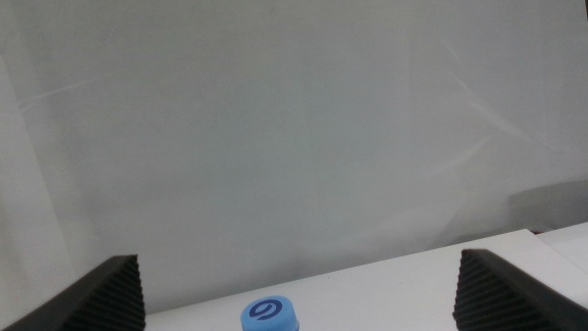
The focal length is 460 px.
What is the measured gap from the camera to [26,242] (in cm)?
57.8

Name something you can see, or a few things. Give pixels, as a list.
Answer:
- blue cap (269, 321)

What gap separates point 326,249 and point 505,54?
0.34 metres

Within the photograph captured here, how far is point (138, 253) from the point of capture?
0.59 m

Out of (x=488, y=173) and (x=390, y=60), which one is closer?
(x=390, y=60)

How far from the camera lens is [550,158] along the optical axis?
631 mm

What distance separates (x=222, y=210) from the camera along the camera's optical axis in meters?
0.59

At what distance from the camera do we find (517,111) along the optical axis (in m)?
0.61

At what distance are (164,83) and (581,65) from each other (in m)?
0.52

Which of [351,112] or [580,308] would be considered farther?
[351,112]

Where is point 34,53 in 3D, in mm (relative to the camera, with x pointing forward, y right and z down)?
(520, -296, -128)

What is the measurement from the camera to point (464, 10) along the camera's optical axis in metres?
0.56

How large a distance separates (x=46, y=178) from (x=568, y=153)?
2.213ft

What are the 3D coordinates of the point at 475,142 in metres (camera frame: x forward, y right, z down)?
(0.612, 0.235, -0.030)

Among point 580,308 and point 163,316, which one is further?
point 163,316

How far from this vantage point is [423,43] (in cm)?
56.7

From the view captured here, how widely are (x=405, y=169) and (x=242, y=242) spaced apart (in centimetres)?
23.4

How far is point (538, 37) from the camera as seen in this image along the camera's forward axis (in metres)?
0.59
